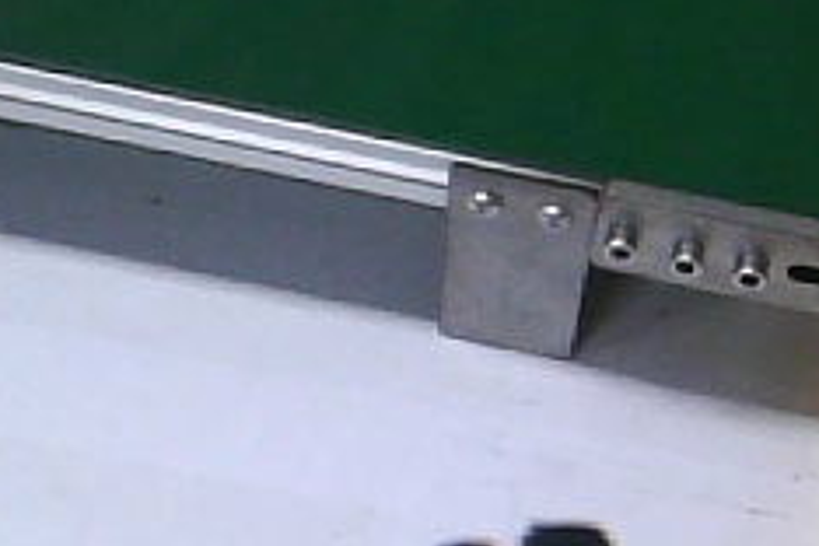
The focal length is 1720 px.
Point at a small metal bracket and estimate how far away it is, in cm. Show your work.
Location: (519, 232)
Edge pixels: (444, 249), (586, 273)
Apparent span = sqrt((586 - 444)**2 + (273 - 249)**2) = 144 px
Real span ~ 3.3 cm
Distance = focal length * real span / apparent span = 1720 * 3.3 / 144 = 39.4 cm
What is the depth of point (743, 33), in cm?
39.9
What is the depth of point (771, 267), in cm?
37.5
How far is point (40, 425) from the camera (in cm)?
40.8
